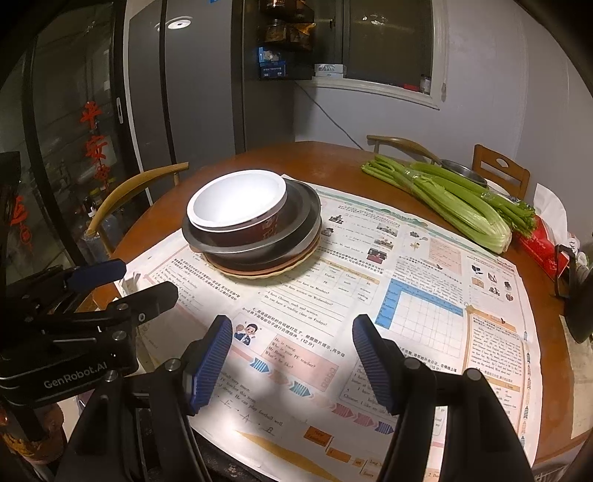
depth to pixel (x=408, y=169) (cm) = 44.5
pixel (x=269, y=220) distance to camera (cm) = 20.6
depth of pixel (x=414, y=119) (cm) = 104.6
measured depth of pixel (x=256, y=359) (cm) = 18.6
measured distance pixel (x=269, y=220) to pixel (x=408, y=169) (cm) = 40.7
